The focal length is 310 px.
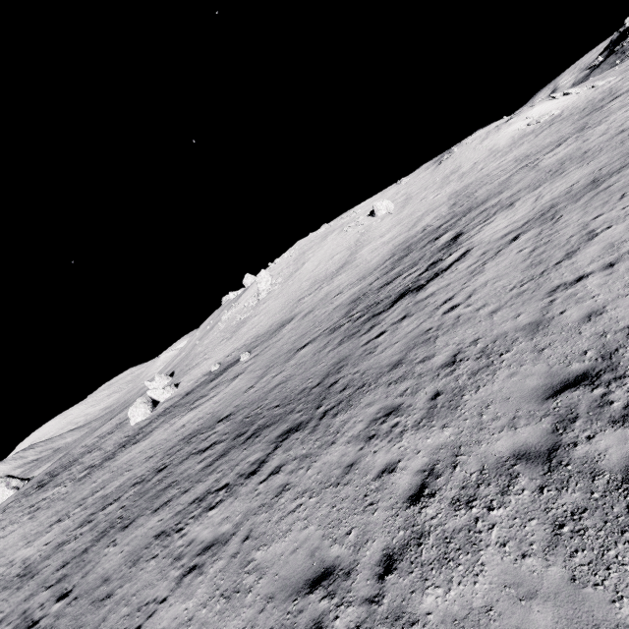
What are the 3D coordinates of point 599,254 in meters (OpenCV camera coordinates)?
(8.29, -1.76, 9.16)

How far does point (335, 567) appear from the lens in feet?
18.1

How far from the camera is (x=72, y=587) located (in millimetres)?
10977

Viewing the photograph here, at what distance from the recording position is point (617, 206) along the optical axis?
436 inches

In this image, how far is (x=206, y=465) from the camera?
520 inches

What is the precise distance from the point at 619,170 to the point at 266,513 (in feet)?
64.7

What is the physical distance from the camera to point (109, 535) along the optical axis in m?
13.0

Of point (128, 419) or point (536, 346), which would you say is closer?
point (536, 346)

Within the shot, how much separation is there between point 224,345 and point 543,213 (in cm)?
3966

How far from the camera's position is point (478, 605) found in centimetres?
388

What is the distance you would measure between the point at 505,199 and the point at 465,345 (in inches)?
719

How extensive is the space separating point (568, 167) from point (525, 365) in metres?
19.6

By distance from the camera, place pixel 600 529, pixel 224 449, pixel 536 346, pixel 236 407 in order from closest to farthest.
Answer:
pixel 600 529 < pixel 536 346 < pixel 224 449 < pixel 236 407

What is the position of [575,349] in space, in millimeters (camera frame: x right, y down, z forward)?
(5445, 728, 6562)

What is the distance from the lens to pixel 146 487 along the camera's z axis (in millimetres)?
15375

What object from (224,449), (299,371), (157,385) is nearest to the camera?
(224,449)

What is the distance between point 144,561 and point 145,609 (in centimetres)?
224

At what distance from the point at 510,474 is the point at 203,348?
53696 millimetres

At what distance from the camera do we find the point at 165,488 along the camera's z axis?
13742 millimetres

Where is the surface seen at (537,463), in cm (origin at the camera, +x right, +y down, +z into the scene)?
(353, 236, 498)

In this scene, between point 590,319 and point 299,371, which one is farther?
point 299,371

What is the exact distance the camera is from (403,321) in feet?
45.2

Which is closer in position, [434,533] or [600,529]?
[600,529]
